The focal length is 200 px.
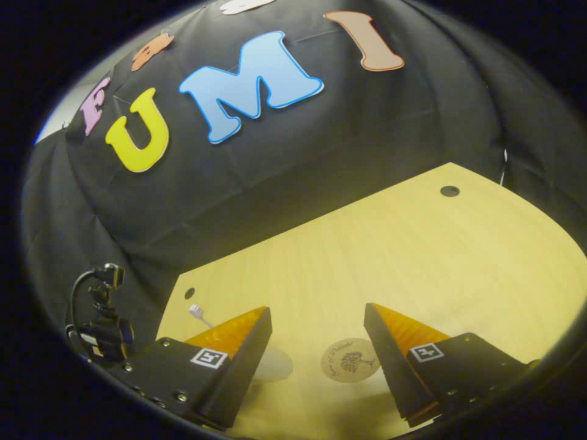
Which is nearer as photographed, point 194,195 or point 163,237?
point 194,195

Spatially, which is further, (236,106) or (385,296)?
(236,106)

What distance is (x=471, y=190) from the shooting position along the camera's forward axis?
0.346m

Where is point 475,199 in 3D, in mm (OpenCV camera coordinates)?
(429, -61, 316)

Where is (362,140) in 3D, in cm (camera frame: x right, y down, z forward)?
(18.3, -24.7, 47.2)

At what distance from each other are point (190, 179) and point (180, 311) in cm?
47.0

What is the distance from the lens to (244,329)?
0.107 m

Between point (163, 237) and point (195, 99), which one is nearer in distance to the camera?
point (195, 99)

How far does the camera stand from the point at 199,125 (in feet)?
1.481

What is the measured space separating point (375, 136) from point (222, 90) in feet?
1.470

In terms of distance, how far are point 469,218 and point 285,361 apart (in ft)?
1.531

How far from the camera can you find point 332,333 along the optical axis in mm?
260

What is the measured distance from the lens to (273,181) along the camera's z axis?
54.4 centimetres

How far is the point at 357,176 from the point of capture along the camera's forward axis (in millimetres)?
531

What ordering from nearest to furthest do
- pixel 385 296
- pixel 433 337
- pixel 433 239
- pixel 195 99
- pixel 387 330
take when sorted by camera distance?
1. pixel 433 337
2. pixel 387 330
3. pixel 385 296
4. pixel 433 239
5. pixel 195 99

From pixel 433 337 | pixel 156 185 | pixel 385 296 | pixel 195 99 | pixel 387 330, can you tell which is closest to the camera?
pixel 433 337

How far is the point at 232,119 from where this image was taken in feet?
1.468

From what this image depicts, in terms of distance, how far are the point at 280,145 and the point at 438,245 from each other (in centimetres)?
45.8

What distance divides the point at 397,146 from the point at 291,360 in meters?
0.630

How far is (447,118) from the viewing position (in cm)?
39.2

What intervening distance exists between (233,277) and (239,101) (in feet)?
1.811

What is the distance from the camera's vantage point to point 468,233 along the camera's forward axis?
267mm

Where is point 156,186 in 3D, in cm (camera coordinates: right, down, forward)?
(-47.2, -13.0, 54.3)
